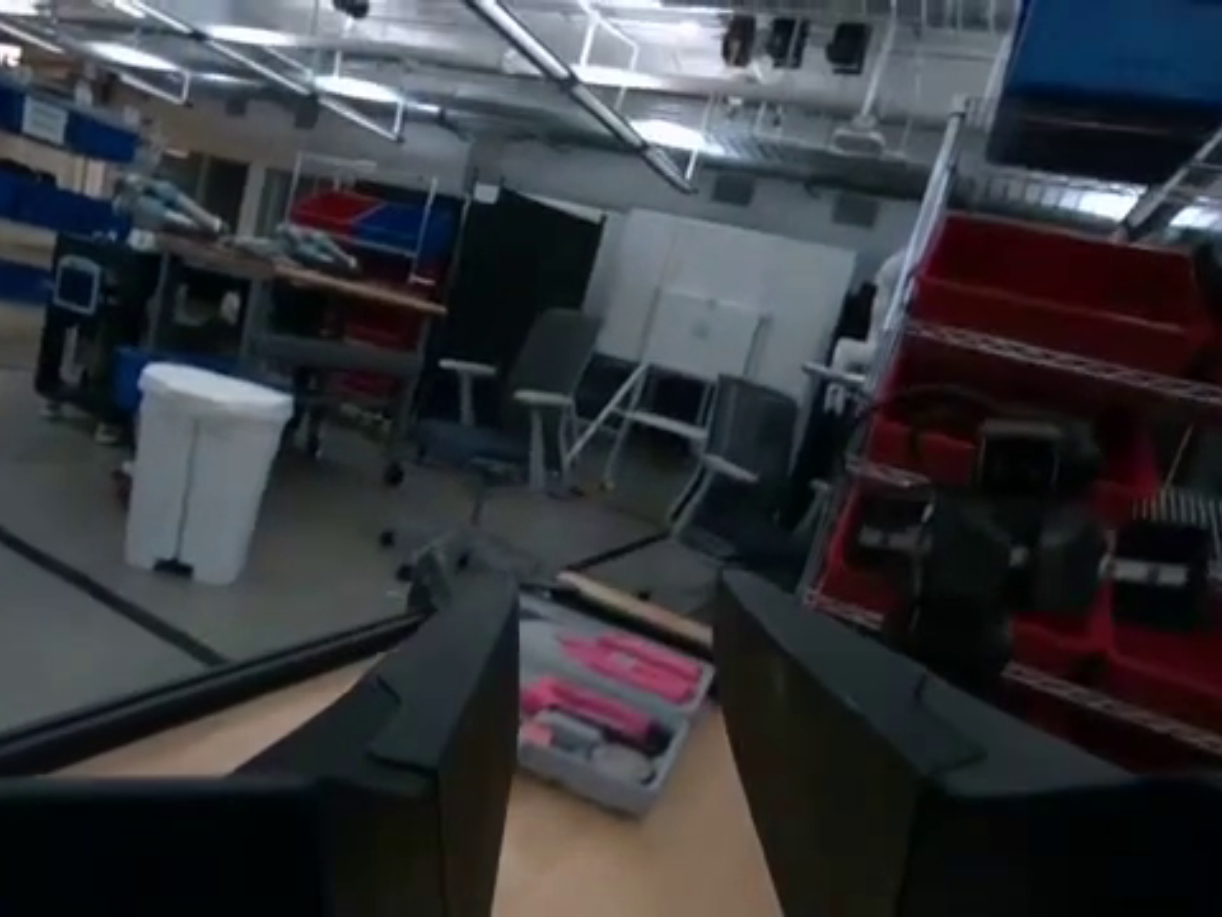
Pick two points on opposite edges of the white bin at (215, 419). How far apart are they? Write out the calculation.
Physical size ~ 38.7 cm
Opposite edges: (137, 461), (263, 490)
Size in the image = sqrt((263 - 137)**2 + (490 - 461)**2) = 129 px
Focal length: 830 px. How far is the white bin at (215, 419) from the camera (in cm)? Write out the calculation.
Depth = focal length * physical size / size in the image = 830 * 38.7 / 129 = 249.0 cm
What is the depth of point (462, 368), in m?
3.550
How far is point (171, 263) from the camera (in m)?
3.685
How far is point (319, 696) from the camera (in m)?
0.541
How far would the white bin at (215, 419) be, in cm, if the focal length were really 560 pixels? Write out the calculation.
Depth = focal length * physical size / size in the image = 560 * 38.7 / 129 = 168.0 cm
